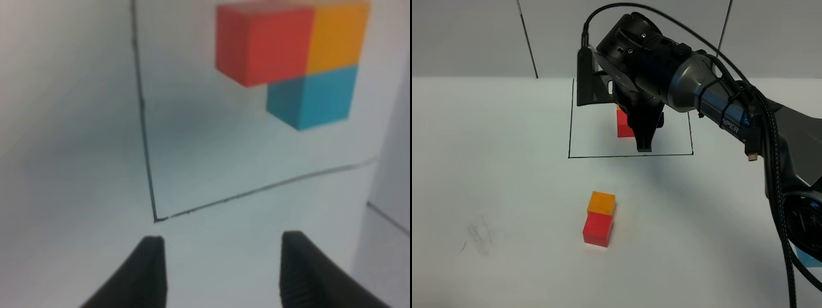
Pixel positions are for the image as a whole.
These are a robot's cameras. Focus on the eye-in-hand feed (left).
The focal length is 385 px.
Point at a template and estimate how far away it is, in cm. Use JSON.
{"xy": [198, 141], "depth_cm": 25.3}
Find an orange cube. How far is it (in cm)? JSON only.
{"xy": [339, 35], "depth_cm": 22.6}
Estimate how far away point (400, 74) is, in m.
0.322
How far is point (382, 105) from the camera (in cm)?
32.7
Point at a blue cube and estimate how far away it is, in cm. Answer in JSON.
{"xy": [314, 96], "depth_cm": 24.2}
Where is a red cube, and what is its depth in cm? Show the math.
Pixel: (263, 41)
Edges: (216, 43), (309, 43)
Size in pixels = 309 − 216 = 93 px
True size ≈ 5.3 cm
Distance from the camera = focal length × true size / size in pixels = 385 × 5.3 / 93 = 21.9 cm
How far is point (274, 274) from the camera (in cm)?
35.5
